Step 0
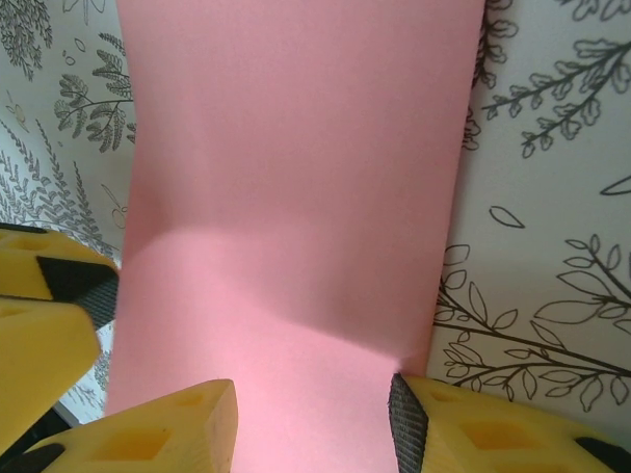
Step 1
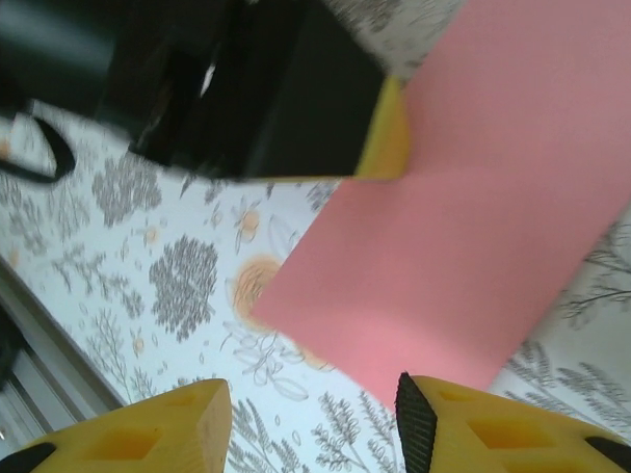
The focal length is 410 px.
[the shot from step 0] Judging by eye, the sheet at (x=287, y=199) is 3.6 inches from the camera.
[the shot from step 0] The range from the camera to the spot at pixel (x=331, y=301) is 3.7 inches.
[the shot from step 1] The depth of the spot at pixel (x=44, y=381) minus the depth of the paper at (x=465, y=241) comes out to 5.2 inches.
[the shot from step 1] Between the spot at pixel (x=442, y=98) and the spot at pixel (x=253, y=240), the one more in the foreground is the spot at pixel (x=442, y=98).
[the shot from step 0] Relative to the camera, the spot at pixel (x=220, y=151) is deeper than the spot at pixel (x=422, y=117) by 1.3 inches.
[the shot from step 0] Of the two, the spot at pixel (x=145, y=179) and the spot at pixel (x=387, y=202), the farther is the spot at pixel (x=145, y=179).
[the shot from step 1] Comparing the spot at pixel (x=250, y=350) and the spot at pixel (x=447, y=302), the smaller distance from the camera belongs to the spot at pixel (x=447, y=302).
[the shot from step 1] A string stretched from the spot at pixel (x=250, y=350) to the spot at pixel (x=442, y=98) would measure 6.3 inches.
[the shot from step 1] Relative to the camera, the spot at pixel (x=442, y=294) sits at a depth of 6.8 inches.
